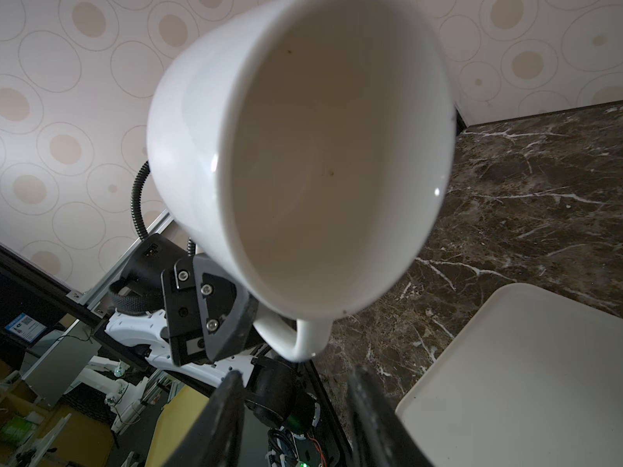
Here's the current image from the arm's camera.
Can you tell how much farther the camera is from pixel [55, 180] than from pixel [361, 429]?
Around 45.6 cm.
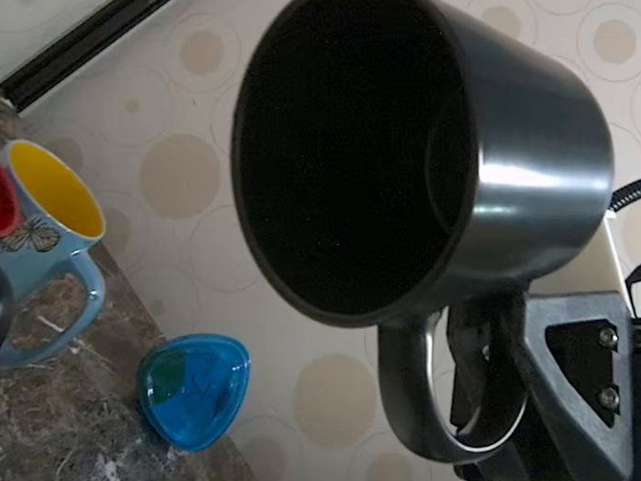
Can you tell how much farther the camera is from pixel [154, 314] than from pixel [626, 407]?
Around 63.6 cm.
